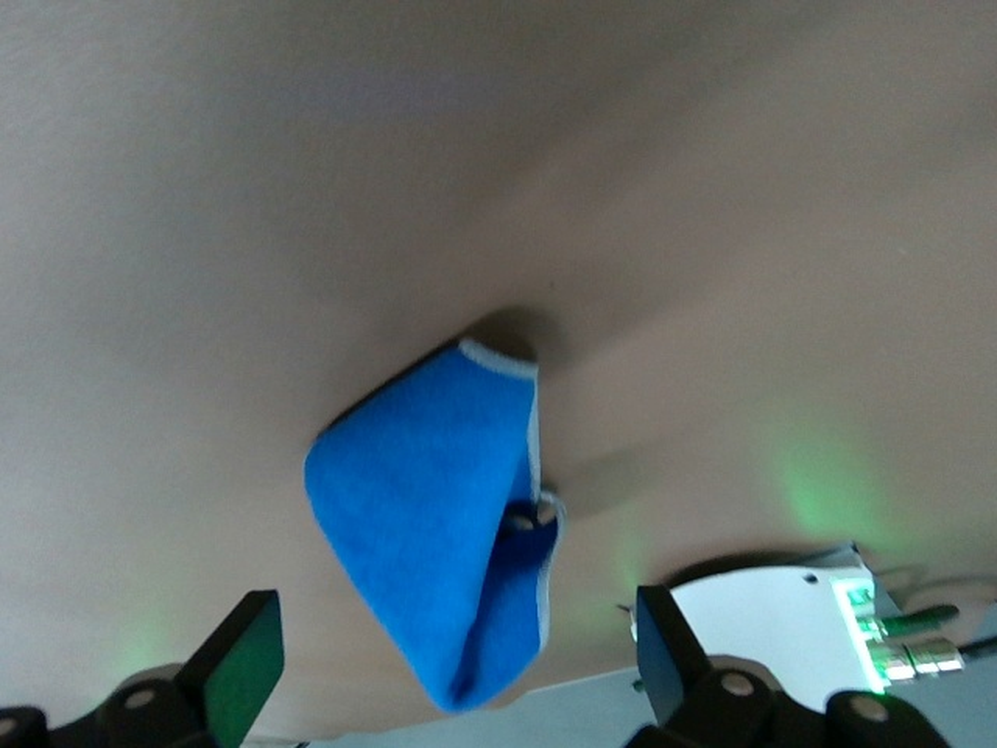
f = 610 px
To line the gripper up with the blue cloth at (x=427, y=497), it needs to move 2 cm left.
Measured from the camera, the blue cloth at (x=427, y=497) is 26 cm away.
